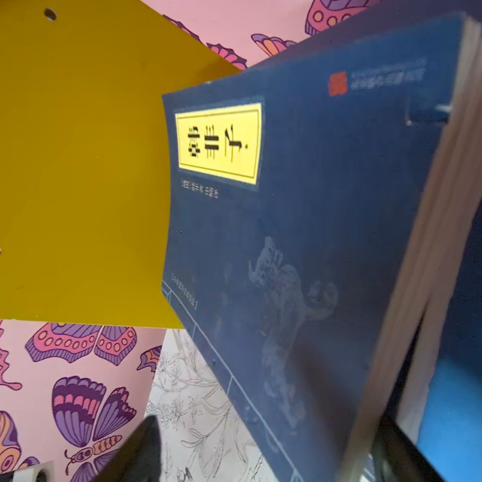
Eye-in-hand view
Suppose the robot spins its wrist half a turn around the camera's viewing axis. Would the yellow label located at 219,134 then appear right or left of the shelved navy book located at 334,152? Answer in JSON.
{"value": "right"}
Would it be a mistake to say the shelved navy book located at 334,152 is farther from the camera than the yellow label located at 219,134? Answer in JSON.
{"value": "yes"}
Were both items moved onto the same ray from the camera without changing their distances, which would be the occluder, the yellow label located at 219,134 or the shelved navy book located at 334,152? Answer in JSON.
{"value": "the shelved navy book"}
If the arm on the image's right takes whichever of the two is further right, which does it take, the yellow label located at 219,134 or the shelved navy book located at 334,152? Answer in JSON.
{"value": "the shelved navy book"}
